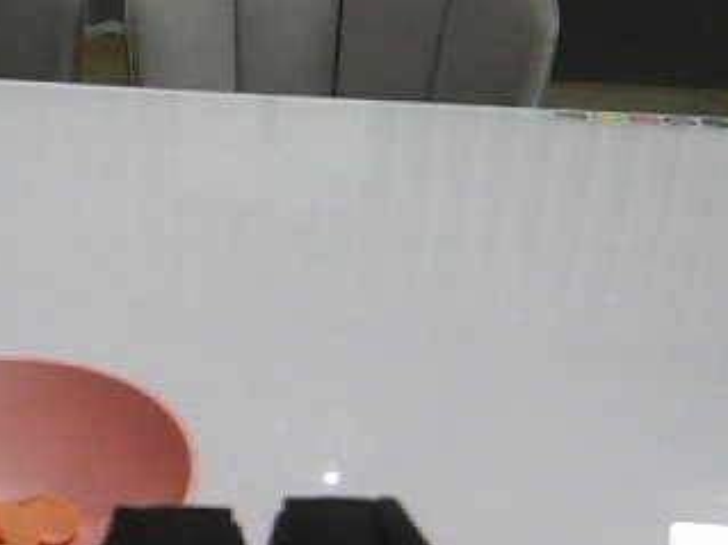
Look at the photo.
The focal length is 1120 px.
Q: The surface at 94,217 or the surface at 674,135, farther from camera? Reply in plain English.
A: The surface at 674,135, it's more distant.
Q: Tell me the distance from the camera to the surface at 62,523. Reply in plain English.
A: I'd say 38.0 centimeters.
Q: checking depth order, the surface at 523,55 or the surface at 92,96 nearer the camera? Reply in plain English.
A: The surface at 92,96 is closest.
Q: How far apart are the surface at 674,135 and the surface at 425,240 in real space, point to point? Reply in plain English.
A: They're about 29.9 centimeters apart.
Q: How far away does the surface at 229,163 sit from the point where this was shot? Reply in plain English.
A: Roughly 76.5 centimeters.
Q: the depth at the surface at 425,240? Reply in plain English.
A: 67.1 centimeters.
